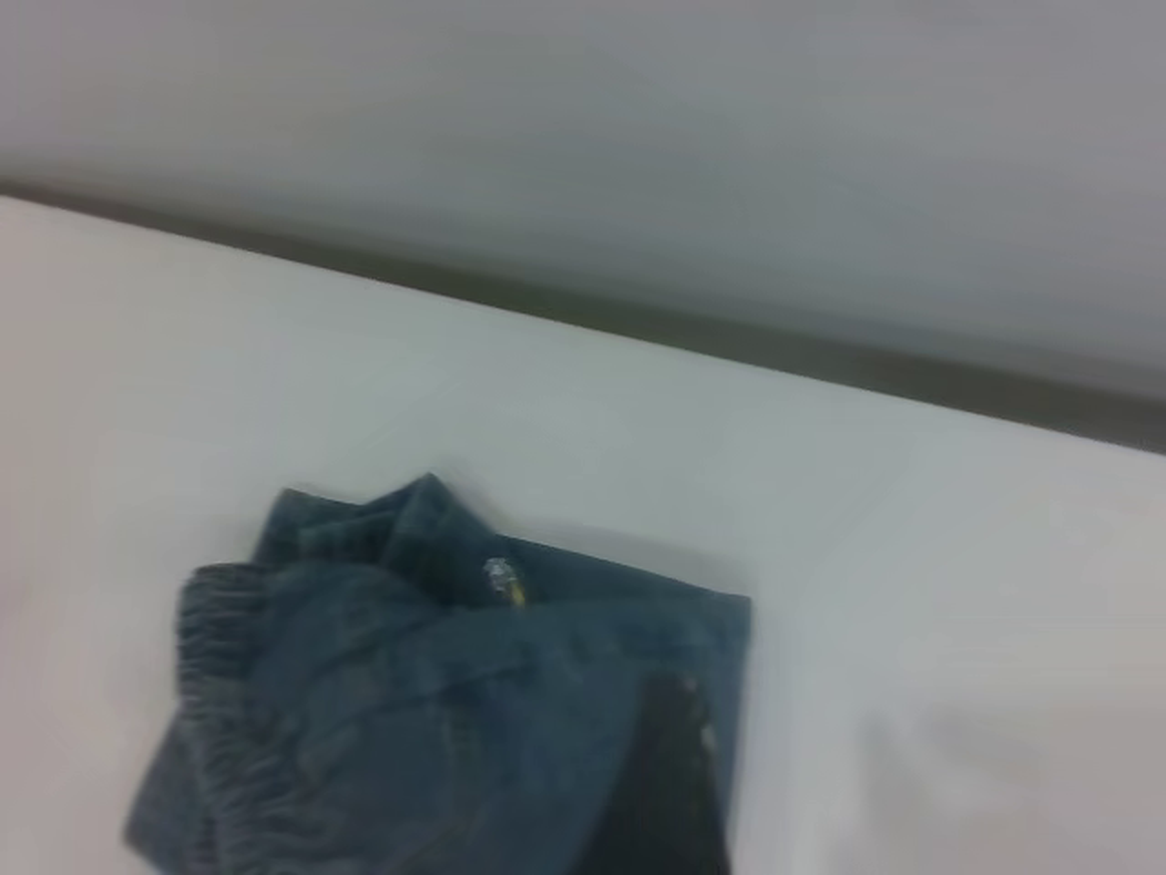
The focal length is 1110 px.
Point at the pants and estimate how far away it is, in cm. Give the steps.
Pixel: (419, 730)
Edges: (177, 675), (742, 675)
Size in the image = 742 - 177 = 565 px
Physical size ≈ 26.6 cm
Distance from the camera = focal length × physical size / size in the image = 1110 × 26.6 / 565 = 52.3 cm
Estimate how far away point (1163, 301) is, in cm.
52.6
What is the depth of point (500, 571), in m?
0.537
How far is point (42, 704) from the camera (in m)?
0.554
